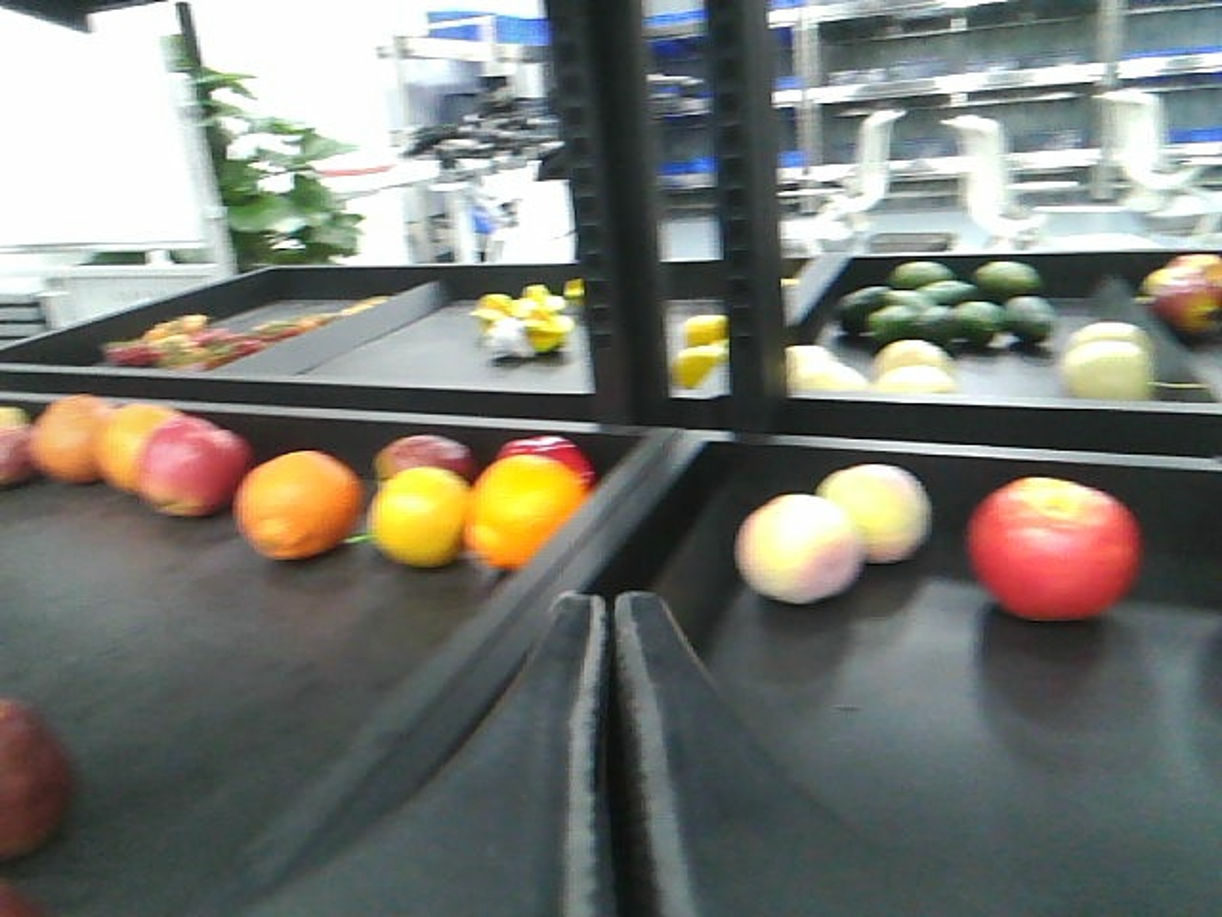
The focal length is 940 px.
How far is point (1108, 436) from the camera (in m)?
0.802
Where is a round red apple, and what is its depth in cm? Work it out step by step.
Pixel: (426, 449)
Edges: (375, 456), (474, 458)
Size in pixels = √((474 - 375)² + (458 - 456)²) = 99 px
Physical size ≈ 9.1 cm
Distance = focal length · physical size / size in pixels = 940 · 9.1 / 99 = 86.4 cm
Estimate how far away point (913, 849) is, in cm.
46.7
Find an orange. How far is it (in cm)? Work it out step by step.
Pixel: (298, 501)
Edges: (233, 505), (361, 505)
Size in pixels = 361 - 233 = 128 px
Physical size ≈ 10.5 cm
Distance = focal length · physical size / size in pixels = 940 · 10.5 / 128 = 77.1 cm
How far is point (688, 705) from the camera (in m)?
0.089
